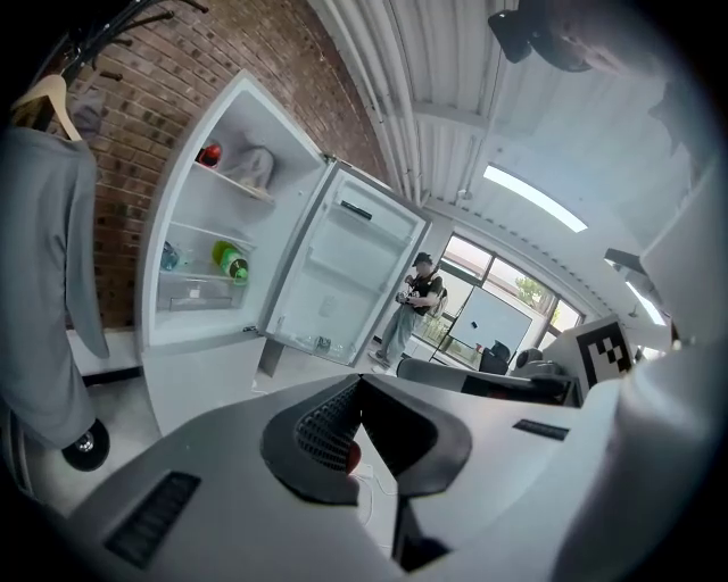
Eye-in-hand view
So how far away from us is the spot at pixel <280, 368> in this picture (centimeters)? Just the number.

140.5

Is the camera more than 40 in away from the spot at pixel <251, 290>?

Nope.

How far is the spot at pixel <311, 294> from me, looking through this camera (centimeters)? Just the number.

68.3

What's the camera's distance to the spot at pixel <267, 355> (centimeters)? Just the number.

124.5

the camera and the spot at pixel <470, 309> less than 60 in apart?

Nope.

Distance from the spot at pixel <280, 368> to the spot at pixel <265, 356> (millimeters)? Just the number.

238

